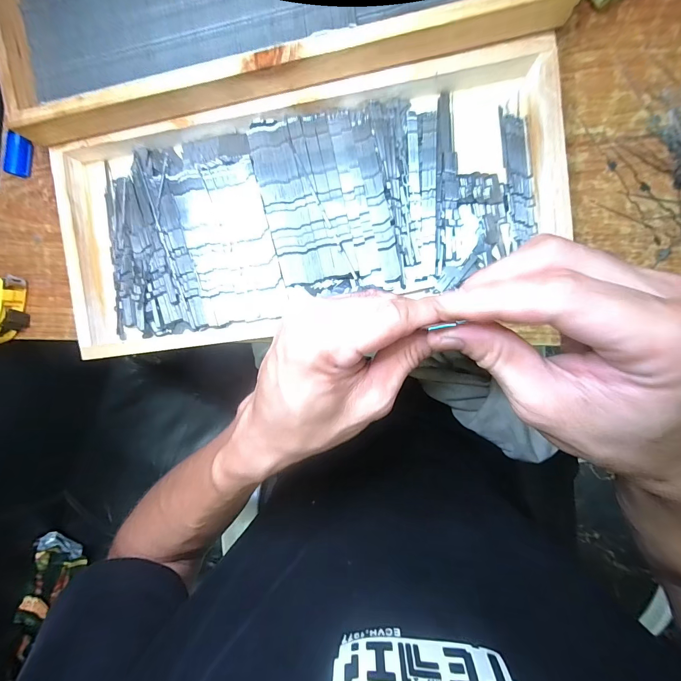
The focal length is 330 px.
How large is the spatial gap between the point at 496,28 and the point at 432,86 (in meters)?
0.052

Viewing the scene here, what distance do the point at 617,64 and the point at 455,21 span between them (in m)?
0.151

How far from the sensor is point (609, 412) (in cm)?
13.2

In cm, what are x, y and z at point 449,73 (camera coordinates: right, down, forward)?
(8.6, -21.2, 26.3)

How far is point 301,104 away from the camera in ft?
0.903

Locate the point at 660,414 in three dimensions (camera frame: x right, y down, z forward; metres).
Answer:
(0.117, 0.027, 0.122)

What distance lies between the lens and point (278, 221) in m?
0.294

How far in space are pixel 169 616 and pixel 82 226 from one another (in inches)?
12.96

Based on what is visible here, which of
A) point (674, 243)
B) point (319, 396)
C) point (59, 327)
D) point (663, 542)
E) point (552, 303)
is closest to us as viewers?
point (552, 303)

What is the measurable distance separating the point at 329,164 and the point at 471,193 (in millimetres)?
124

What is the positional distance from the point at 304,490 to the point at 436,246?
0.258 m

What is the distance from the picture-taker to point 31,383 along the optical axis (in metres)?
0.671

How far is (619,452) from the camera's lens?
0.458 feet

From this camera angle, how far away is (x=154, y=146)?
305mm

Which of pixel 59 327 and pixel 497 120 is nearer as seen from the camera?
pixel 497 120

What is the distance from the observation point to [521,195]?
27.9cm

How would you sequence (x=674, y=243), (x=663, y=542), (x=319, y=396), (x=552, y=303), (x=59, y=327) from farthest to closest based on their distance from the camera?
(x=59, y=327) > (x=674, y=243) > (x=663, y=542) > (x=319, y=396) > (x=552, y=303)

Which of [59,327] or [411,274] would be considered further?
[59,327]

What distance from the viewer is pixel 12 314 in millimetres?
328

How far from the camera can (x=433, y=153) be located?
0.916ft

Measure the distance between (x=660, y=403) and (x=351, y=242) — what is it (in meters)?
0.223

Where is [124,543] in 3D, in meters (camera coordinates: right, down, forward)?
(-0.182, 0.171, 0.280)

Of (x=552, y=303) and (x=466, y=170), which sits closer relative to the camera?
(x=552, y=303)
